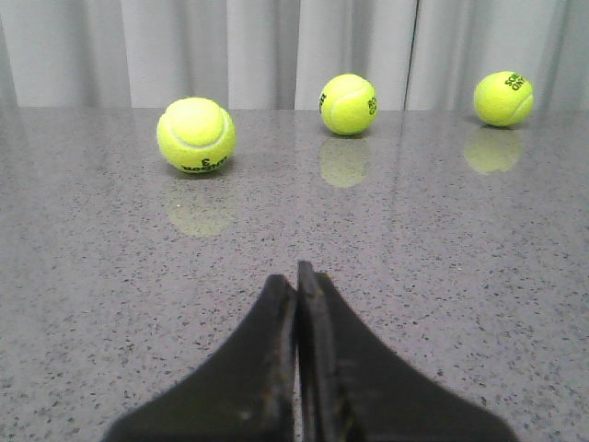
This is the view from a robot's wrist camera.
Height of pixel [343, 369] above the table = 3.9 inches
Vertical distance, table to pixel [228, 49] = 3.4 inches
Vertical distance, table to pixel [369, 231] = 0.0 inches
